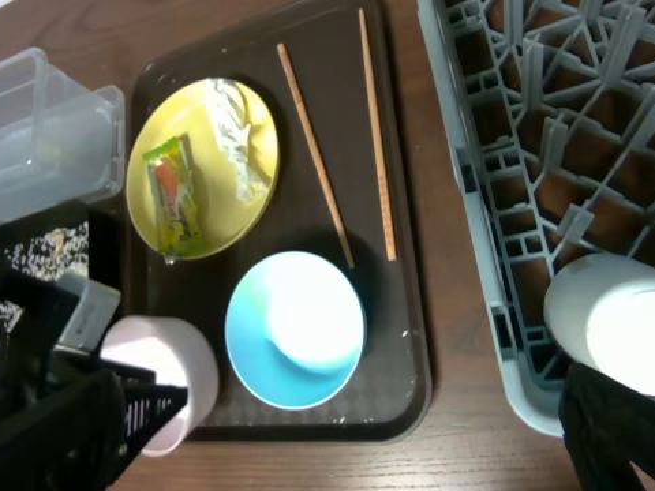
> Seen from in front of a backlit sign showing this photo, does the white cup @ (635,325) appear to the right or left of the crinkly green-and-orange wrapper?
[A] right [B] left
A
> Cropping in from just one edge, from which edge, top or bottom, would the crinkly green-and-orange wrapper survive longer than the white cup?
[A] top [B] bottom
B
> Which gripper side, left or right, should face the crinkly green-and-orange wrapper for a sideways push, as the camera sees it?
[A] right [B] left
B
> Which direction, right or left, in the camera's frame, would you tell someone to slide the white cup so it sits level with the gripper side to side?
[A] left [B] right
A
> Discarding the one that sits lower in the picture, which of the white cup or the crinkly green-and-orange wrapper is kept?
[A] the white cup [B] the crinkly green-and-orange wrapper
B
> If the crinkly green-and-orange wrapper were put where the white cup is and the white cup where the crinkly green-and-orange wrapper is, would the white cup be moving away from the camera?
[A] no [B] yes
B
